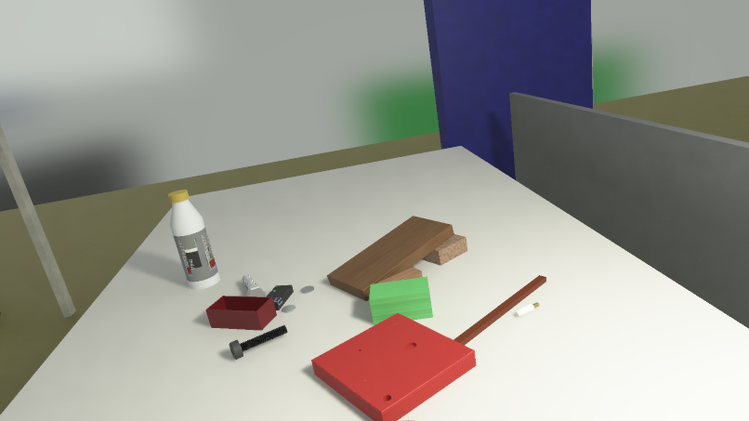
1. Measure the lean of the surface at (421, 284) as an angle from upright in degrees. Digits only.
90
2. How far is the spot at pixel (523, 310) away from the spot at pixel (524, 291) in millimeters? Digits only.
51
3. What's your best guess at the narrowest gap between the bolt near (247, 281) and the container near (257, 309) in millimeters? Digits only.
25
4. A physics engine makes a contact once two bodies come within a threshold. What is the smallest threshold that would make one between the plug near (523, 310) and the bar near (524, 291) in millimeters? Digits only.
15
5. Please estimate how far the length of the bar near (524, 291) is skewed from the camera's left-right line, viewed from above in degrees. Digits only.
42
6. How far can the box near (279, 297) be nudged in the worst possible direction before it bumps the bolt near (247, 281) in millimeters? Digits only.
8
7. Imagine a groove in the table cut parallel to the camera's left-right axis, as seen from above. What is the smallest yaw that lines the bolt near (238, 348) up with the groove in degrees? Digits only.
30
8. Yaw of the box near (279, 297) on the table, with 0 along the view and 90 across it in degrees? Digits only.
17
